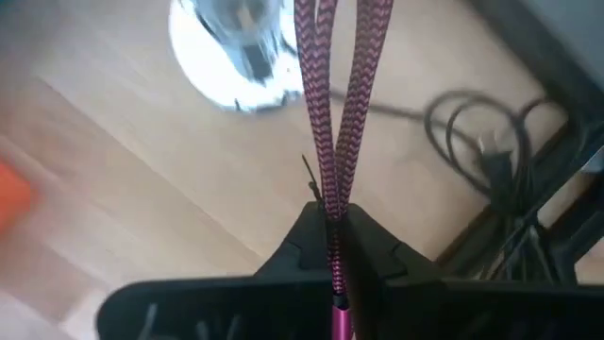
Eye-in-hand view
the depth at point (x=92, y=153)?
21.4 cm
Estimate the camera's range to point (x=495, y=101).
22.7 cm
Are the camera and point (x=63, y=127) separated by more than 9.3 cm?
Yes
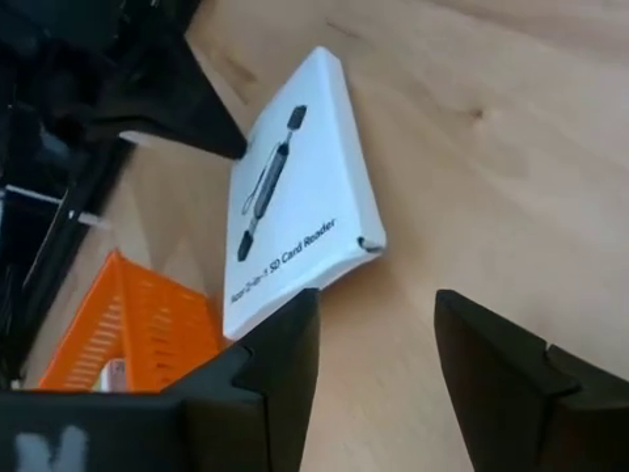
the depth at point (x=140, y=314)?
19.6 cm
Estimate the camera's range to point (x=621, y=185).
10.9 cm
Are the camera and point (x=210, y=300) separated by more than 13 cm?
Yes
